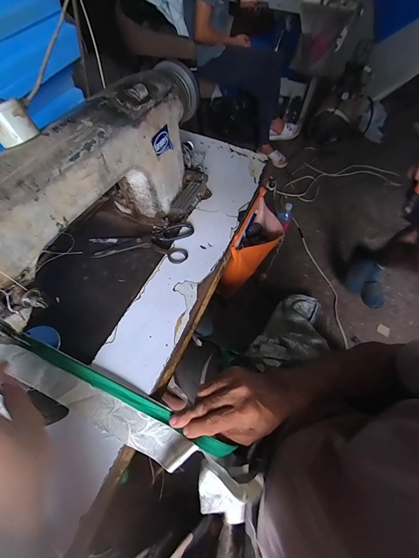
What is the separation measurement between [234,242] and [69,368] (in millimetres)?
349

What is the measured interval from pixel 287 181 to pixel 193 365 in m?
1.611

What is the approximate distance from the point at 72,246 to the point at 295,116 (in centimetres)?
222.7

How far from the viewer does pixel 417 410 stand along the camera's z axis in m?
0.283

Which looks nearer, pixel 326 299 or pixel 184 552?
pixel 184 552

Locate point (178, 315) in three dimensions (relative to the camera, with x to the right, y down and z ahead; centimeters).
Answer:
(-4.9, 5.8, 41.6)

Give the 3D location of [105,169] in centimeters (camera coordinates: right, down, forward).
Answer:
(-12.8, -13.5, 32.2)

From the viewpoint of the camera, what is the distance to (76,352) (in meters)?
0.377

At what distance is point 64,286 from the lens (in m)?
0.436

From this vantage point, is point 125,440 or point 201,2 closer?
point 125,440

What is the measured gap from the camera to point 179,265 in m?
0.467

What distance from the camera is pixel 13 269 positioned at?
0.849 ft

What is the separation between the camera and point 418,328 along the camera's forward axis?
128.9cm

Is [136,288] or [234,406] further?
[136,288]

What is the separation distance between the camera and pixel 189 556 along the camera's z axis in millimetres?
416

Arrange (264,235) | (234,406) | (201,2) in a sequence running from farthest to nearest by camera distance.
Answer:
(201,2)
(264,235)
(234,406)

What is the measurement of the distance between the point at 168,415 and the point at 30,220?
277 mm

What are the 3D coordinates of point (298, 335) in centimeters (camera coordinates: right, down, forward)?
(38.9, 25.0, 115.0)

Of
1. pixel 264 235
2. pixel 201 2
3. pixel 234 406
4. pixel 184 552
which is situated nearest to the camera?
pixel 234 406

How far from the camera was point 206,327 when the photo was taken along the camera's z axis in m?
0.614

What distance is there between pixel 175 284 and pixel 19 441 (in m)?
0.276

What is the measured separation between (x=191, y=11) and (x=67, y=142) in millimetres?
1558

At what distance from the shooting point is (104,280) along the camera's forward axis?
0.448 m
